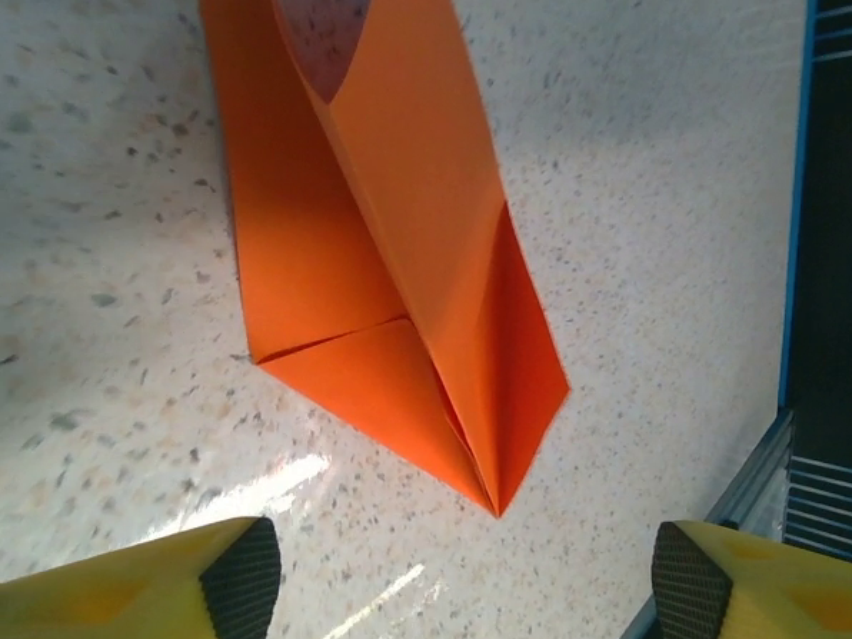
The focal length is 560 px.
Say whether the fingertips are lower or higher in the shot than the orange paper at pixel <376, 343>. lower
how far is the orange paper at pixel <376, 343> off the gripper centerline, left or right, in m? left: 0.03 m
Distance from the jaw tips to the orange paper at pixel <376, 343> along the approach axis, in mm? 84 mm
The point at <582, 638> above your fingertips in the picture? no
